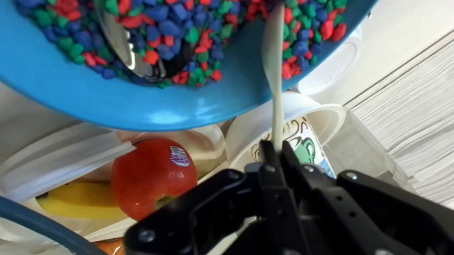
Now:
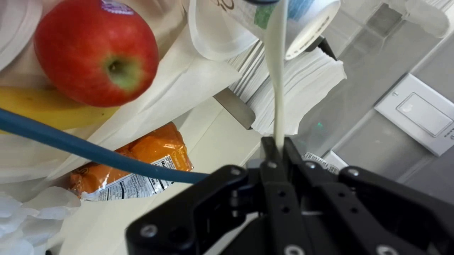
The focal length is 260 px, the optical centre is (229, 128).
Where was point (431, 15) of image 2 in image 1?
hidden
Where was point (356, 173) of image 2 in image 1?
on the gripper
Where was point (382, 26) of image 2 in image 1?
hidden
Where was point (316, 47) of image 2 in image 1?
hidden
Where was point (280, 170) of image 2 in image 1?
on the gripper
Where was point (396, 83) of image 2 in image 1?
hidden
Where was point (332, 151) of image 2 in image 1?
out of view
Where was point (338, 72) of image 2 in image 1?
hidden
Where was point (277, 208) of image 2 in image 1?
on the gripper
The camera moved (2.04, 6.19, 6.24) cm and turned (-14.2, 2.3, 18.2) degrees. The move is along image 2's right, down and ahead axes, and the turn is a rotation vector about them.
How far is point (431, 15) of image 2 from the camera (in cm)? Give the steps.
Match in image 1: hidden, so can't triangulate
Estimated depth ≈ 30.4 cm
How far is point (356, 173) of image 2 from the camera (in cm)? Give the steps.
Match in image 1: it moves with the camera, so can't triangulate
Estimated depth ≈ 11.8 cm
